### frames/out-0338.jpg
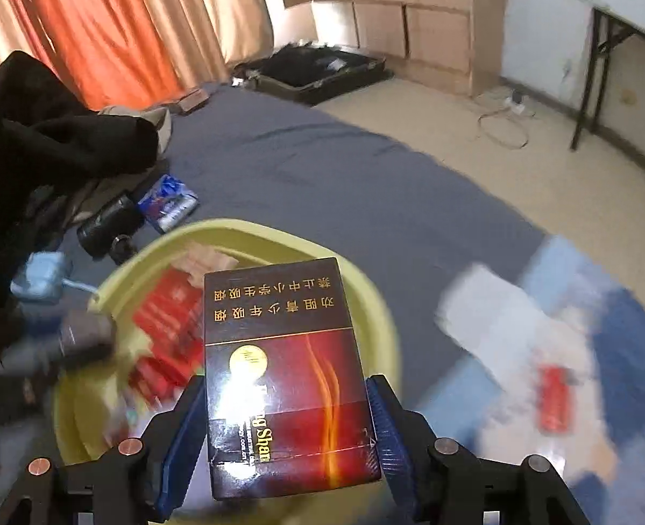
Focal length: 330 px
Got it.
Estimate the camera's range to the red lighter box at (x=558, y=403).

Approx. 169 millimeters.

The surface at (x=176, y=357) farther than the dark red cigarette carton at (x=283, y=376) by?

Approx. 100 millimeters.

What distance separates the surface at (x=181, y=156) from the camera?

Approx. 462 millimeters.

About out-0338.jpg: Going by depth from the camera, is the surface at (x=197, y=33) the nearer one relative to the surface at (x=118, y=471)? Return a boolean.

False

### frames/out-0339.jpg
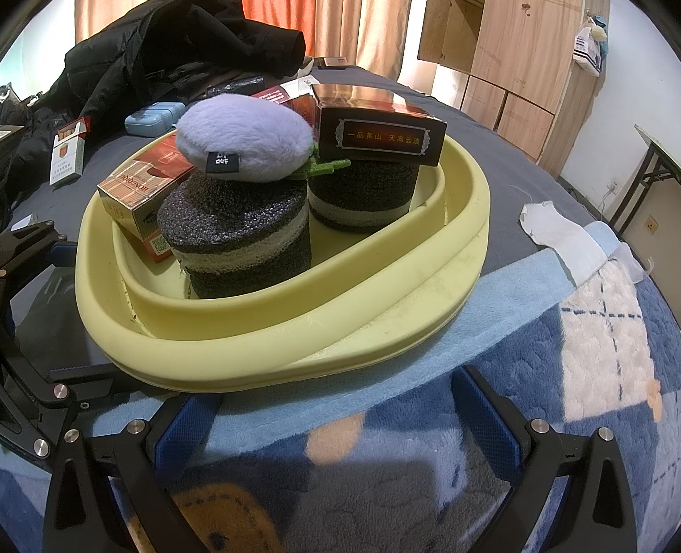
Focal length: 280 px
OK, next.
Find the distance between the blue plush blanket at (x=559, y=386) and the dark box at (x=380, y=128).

Approx. 145 millimeters.

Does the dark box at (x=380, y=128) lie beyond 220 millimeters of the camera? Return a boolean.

False

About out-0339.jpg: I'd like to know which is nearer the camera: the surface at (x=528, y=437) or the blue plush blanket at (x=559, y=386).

The surface at (x=528, y=437).

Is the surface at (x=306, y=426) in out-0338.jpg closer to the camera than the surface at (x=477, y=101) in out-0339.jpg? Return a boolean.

True

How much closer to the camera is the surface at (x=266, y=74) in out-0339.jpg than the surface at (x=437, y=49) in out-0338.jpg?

1074 millimeters.

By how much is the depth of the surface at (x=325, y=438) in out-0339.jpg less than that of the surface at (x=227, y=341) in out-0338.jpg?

25 millimeters.

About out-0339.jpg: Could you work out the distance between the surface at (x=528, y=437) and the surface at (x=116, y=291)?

Approx. 162 millimeters.

